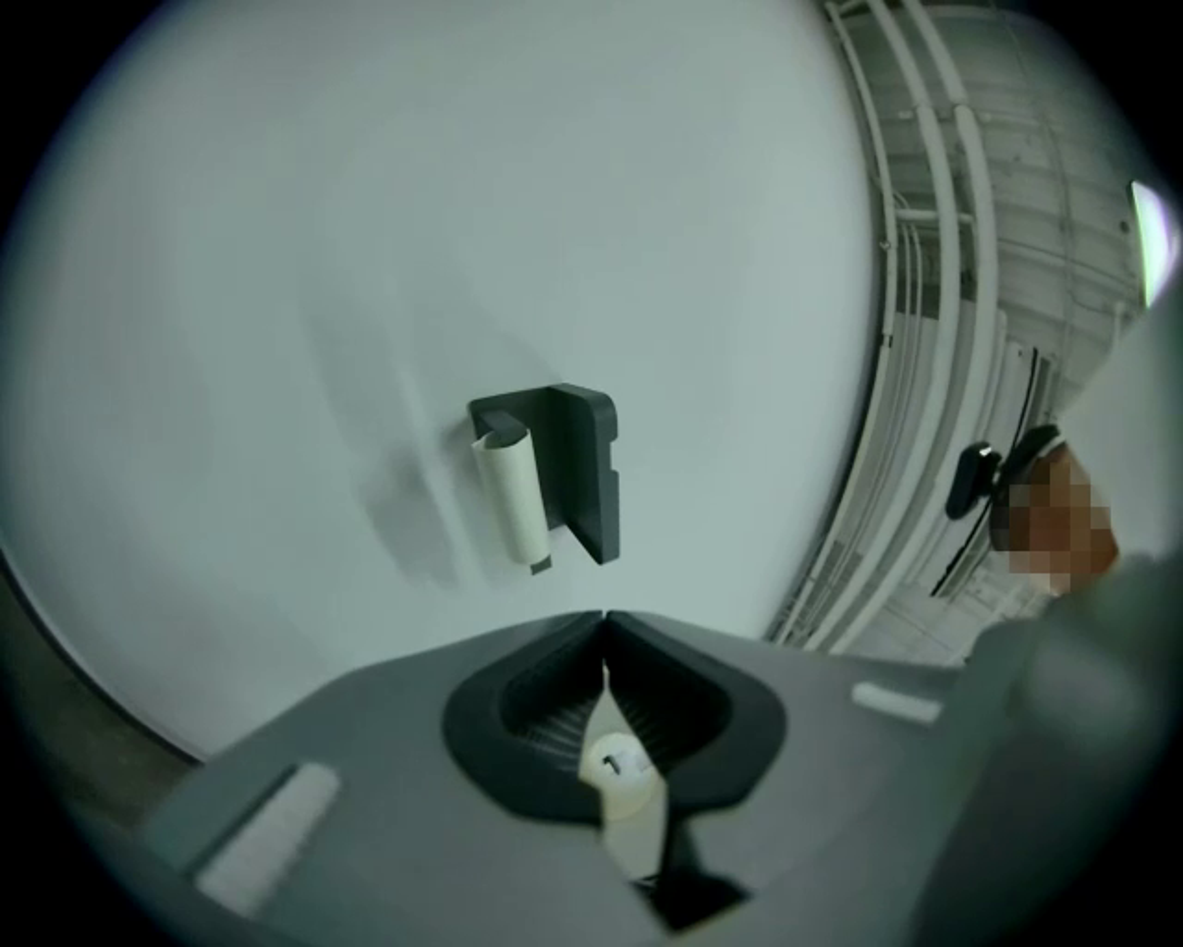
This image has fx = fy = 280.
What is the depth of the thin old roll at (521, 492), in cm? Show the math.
Real size: about 3.5 cm
Endpoints: (490, 500), (538, 488)
Size in the image = sqrt((538 - 490)^2 + (500 - 488)^2) = 49 px
Depth = focal length * real size / size in the image = 280 * 3.5 / 49 = 20.0 cm
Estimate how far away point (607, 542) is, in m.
0.25
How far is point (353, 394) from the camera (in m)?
0.18
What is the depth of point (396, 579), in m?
0.25
